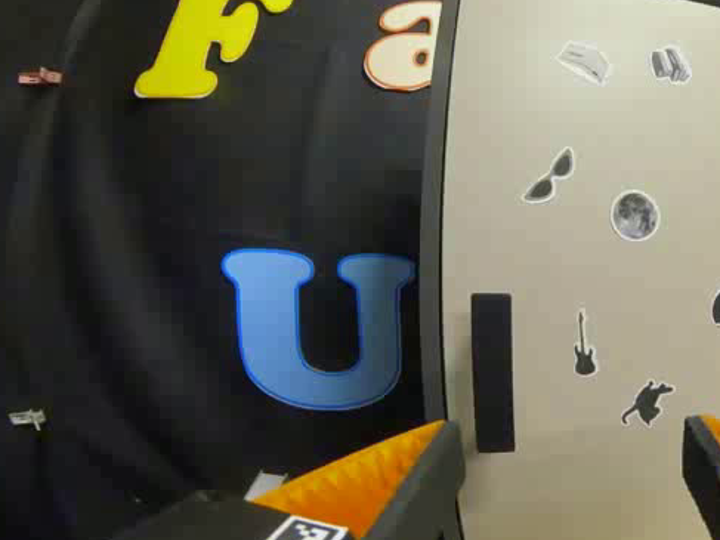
How far off is the cabinet door @ 620,490 from whoever took this picture? Answer in a sentence. -> The distance from the camera to the cabinet door @ 620,490 is 36.0cm.
Tell me how far into the scene the dark upright handle @ 494,370 sits, measured from the camera. Answer in a sentence. -> Looking through the camera, the dark upright handle @ 494,370 is about 35.1cm away.
The spot at 303,342 and the spot at 578,142: which of them is farther from the lens? Answer in a sentence. -> Of the spot at 303,342 and the spot at 578,142, the one farther from the camera is the spot at 303,342.
Determine whether the spot at 225,321 or the spot at 479,406 is closer to the camera. Answer in a sentence. -> Comparing the spot at 225,321 and the spot at 479,406, the smaller distance from the camera belongs to the spot at 479,406.
